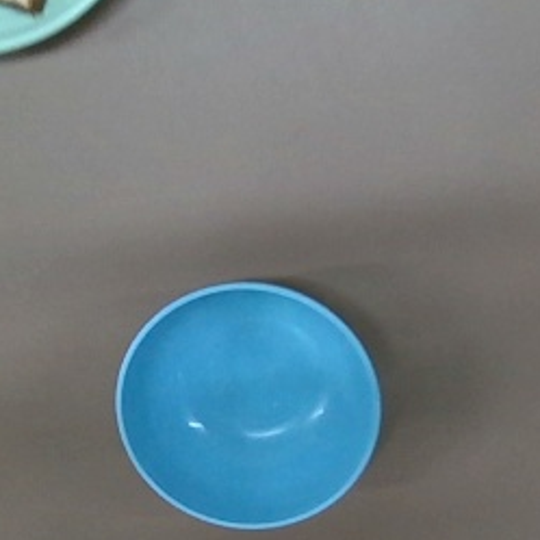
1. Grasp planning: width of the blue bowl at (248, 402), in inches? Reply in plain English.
Somewhere near 5.3 in.
